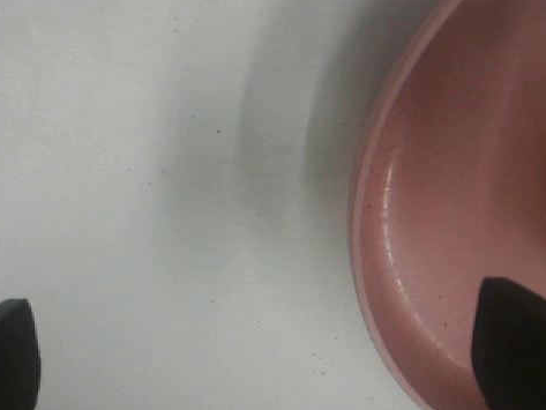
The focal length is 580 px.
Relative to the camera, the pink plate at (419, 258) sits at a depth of 21.9 centimetres.
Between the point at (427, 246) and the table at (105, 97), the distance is 12.8 centimetres.
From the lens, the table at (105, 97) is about 19.2 centimetres away.
